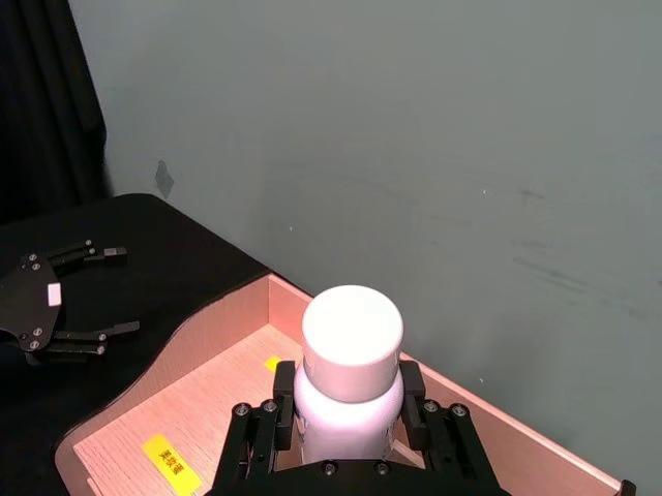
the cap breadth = 3.0 centimetres
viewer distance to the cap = 13.1 centimetres
